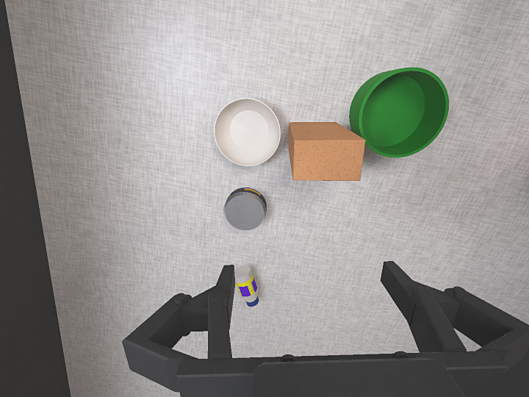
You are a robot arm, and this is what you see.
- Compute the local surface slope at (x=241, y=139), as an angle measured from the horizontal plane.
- 0 degrees.
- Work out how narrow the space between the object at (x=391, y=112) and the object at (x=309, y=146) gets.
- 23 mm.
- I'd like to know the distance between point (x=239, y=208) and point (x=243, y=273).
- 160 mm.
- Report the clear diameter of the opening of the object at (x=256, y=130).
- 113 mm.
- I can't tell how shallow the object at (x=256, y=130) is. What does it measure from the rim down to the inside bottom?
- 34 mm.
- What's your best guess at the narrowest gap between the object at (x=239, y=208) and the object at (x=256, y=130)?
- 54 mm.
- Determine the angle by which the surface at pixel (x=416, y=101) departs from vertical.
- 90 degrees.
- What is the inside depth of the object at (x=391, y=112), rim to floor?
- 61 mm.
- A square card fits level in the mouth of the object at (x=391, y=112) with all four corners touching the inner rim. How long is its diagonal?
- 124 mm.
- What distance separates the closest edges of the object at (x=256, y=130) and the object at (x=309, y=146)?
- 16 mm.
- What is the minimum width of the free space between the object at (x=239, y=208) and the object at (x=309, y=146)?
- 102 mm.
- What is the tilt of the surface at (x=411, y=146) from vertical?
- 1 degree.
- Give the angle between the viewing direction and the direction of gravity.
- 23 degrees.
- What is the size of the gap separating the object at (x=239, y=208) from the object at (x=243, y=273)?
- 104 mm.
